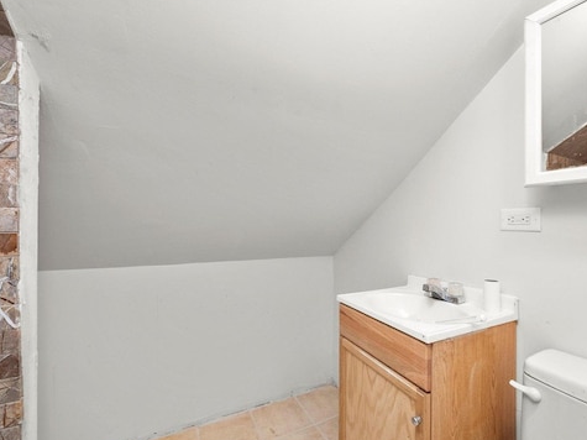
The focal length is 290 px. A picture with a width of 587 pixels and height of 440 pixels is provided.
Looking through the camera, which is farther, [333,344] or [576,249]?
[333,344]

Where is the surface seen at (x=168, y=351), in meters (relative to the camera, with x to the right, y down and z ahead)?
(-0.71, 0.77, 1.71)

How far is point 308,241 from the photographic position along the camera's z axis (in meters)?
1.91

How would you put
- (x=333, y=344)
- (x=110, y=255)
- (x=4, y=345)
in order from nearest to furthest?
(x=4, y=345) < (x=110, y=255) < (x=333, y=344)

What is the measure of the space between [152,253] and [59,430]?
97 cm

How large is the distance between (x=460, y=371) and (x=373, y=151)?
0.95m

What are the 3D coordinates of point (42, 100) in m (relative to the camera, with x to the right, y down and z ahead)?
(-0.77, -0.37, 0.95)

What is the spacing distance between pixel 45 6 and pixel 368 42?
2.88ft

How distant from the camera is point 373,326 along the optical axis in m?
1.10

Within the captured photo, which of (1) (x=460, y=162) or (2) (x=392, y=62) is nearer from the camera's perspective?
(2) (x=392, y=62)

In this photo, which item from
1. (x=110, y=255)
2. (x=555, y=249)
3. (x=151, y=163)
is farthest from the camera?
(x=110, y=255)

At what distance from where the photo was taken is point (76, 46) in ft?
2.77

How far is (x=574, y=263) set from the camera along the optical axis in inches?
35.7

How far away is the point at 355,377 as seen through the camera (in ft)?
4.03

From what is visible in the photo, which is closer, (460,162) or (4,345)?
(4,345)

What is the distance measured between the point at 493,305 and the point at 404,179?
0.76 meters

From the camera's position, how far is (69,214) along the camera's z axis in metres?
1.29

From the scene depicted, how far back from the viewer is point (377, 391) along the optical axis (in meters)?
1.09

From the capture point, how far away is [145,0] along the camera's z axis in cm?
78

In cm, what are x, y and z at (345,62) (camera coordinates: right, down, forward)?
(18, -53, 99)

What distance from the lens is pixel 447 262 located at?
4.36ft

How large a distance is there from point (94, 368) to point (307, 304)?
1265 mm

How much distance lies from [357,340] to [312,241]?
82cm
